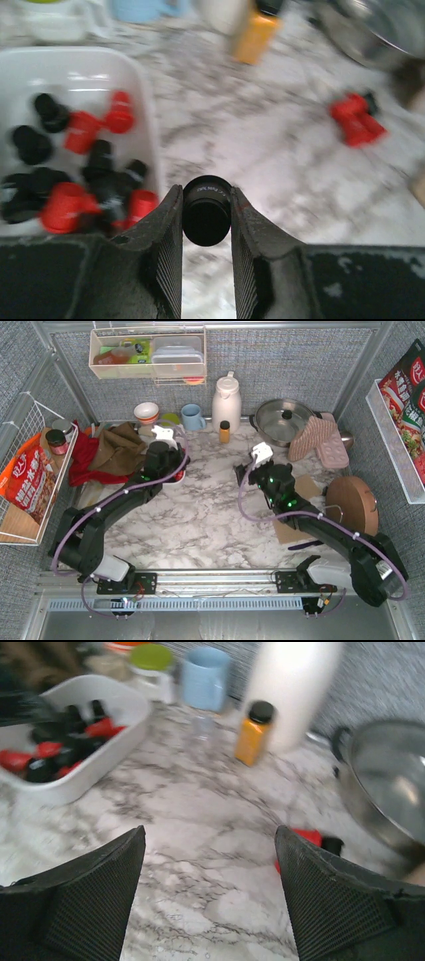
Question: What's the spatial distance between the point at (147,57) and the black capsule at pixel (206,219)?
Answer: 30.5 cm

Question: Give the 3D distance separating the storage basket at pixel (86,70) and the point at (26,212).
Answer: 16.3 cm

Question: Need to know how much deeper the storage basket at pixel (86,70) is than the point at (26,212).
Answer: 5.1 cm

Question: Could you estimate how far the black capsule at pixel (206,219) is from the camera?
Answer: 12.5 cm

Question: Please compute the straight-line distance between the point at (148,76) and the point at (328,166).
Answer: 28.7 cm

